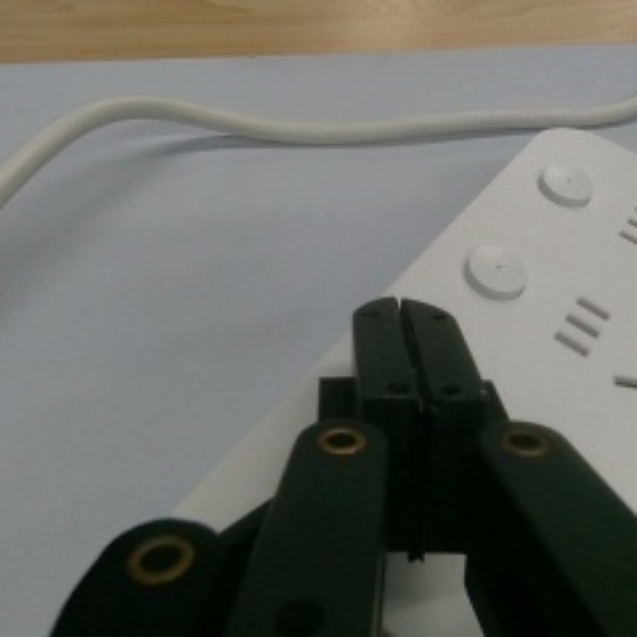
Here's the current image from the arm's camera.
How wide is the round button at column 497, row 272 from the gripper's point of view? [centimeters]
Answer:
1.4cm
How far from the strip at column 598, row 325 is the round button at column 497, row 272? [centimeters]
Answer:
2.5cm
